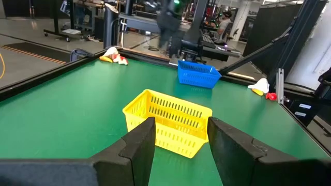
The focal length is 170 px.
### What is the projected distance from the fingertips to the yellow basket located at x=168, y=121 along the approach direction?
9.5 inches

